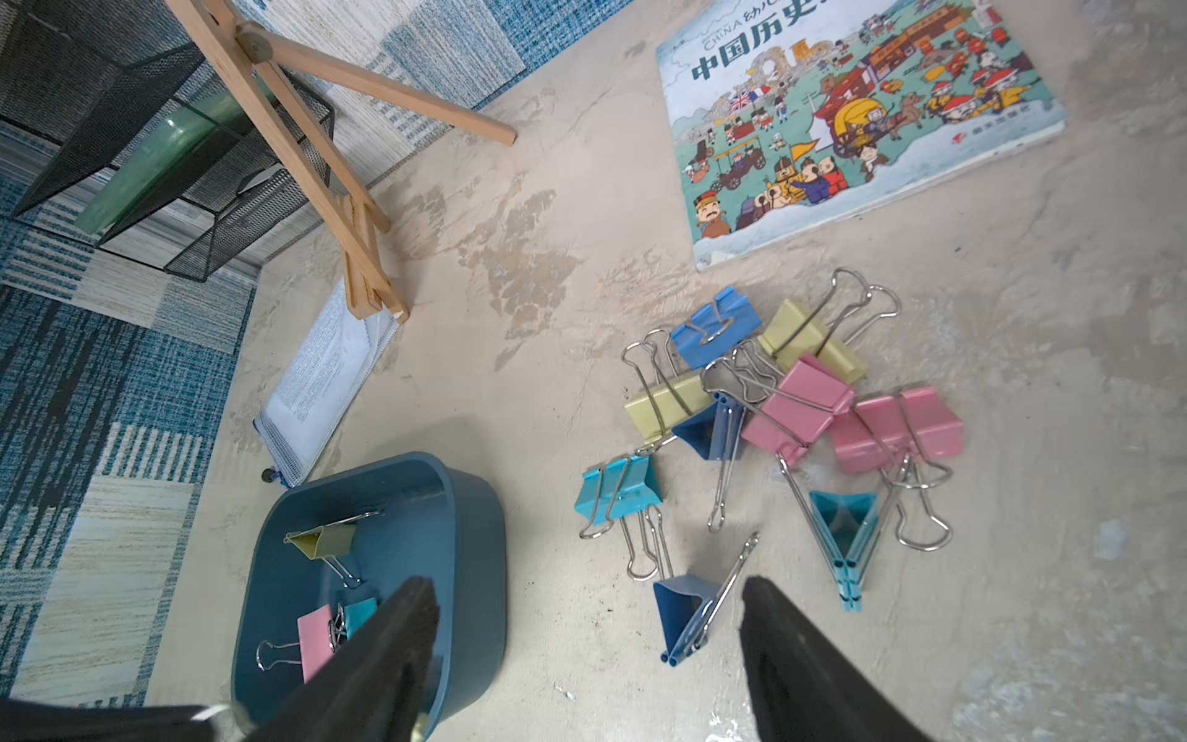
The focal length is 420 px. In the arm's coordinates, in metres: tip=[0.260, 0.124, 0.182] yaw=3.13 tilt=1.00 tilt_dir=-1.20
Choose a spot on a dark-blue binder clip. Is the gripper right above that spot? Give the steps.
Dark-blue binder clip: pixel (694, 609)
Where the gripper would land: (745, 588)
Error right in the image ≈ -0.019 m
Error up in the image ≈ -0.008 m
Image right, in the arm's axes = (cos(yaw), sin(yaw)) = (cos(3.13), sin(3.13)) = (-1.000, 0.012)
Image up, in the arm's axes = (-sin(yaw), cos(yaw)) = (-0.012, -1.000)
Move = error right * image right + error up * image up = -0.019 * (-1.000, 0.012) + (-0.008) * (-0.012, -1.000) = (0.019, 0.008) m
Target = tip + move = (0.260, 0.124) + (0.019, 0.008) = (0.279, 0.132) m
Distance to move = sqrt(0.019^2 + 0.008^2) = 0.021 m
Lined up (within 0.02 m)? 0.021 >= 0.02, so no
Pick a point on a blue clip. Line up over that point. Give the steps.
Blue clip: pixel (723, 323)
Where the gripper would land: (745, 588)
Error right in the image ≈ 0.017 m (measured parallel to the ground, though from here the point appears left of the landing spot)
Error up in the image ≈ 0.126 m
Image right, in the arm's axes = (cos(yaw), sin(yaw)) = (cos(3.13), sin(3.13)) = (-1.000, 0.012)
Image up, in the arm's axes = (-sin(yaw), cos(yaw)) = (-0.012, -1.000)
Move = error right * image right + error up * image up = 0.017 * (-1.000, 0.012) + 0.126 * (-0.012, -1.000) = (-0.019, -0.126) m
Target = tip + move = (0.260, 0.124) + (-0.019, -0.126) = (0.241, -0.002) m
Distance to move = sqrt((-0.019)^2 + (-0.126)^2) = 0.127 m
Lined up before moving (within 0.02 m)? 0.127 >= 0.02, so no
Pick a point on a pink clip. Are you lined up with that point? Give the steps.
Pink clip: pixel (937, 426)
Where the gripper would land: (745, 588)
Error right in the image ≈ 0.098 m
Error up in the image ≈ 0.063 m
Image right, in the arm's axes = (cos(yaw), sin(yaw)) = (cos(3.13), sin(3.13)) = (-1.000, 0.012)
Image up, in the arm's axes = (-sin(yaw), cos(yaw)) = (-0.012, -1.000)
Move = error right * image right + error up * image up = 0.098 * (-1.000, 0.012) + 0.063 * (-0.012, -1.000) = (-0.099, -0.062) m
Target = tip + move = (0.260, 0.124) + (-0.099, -0.062) = (0.161, 0.062) m
Distance to move = sqrt((-0.099)^2 + (-0.062)^2) = 0.117 m
Lined up (within 0.02 m)? 0.117 >= 0.02, so no
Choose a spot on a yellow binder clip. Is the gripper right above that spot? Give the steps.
Yellow binder clip: pixel (797, 333)
Where the gripper would land: (745, 588)
Error right in the image ≈ 0.052 m
Error up in the image ≈ 0.122 m
Image right, in the arm's axes = (cos(yaw), sin(yaw)) = (cos(3.13), sin(3.13)) = (-1.000, 0.012)
Image up, in the arm's axes = (-sin(yaw), cos(yaw)) = (-0.012, -1.000)
Move = error right * image right + error up * image up = 0.052 * (-1.000, 0.012) + 0.122 * (-0.012, -1.000) = (-0.053, -0.121) m
Target = tip + move = (0.260, 0.124) + (-0.053, -0.121) = (0.207, 0.003) m
Distance to move = sqrt((-0.053)^2 + (-0.121)^2) = 0.132 m
Lined up (within 0.02 m)? 0.132 >= 0.02, so no
